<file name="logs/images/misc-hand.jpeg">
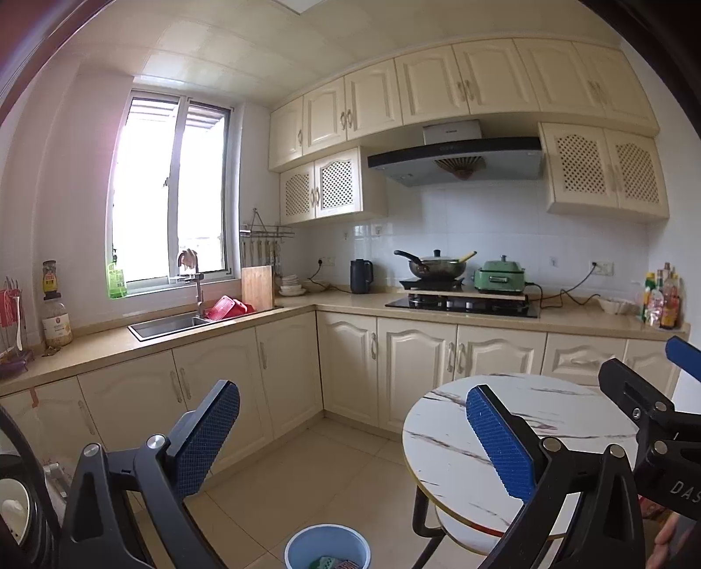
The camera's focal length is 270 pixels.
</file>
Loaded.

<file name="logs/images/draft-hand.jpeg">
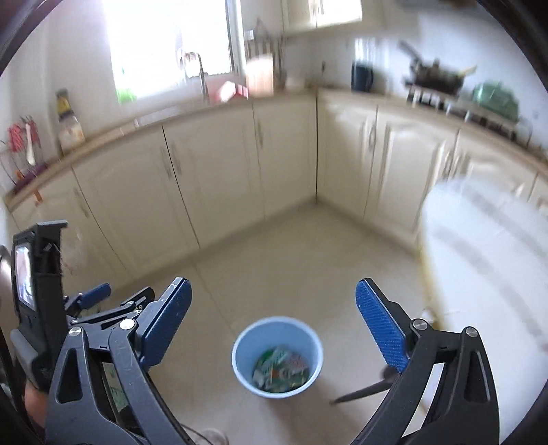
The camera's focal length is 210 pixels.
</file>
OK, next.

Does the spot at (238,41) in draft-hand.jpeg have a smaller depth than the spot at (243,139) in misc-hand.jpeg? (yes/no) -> yes
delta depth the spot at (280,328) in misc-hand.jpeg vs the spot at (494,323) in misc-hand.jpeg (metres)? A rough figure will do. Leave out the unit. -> 0.4
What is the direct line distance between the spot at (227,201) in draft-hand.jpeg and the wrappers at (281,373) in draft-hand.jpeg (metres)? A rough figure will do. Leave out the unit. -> 0.8
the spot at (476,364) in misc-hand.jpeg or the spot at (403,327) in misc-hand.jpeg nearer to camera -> spot at (476,364) in misc-hand.jpeg
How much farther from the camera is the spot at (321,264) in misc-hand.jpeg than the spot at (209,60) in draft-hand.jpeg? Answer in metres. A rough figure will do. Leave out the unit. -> 0.9
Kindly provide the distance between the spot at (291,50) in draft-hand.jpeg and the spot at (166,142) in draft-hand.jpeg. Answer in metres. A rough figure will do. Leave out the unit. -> 1.4
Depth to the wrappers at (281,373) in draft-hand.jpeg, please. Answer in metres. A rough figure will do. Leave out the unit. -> 0.6
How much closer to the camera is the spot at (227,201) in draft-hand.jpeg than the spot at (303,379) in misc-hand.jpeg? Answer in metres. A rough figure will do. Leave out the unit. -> 0.4
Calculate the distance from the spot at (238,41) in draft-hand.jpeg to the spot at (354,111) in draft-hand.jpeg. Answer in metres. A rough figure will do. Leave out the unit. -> 1.1
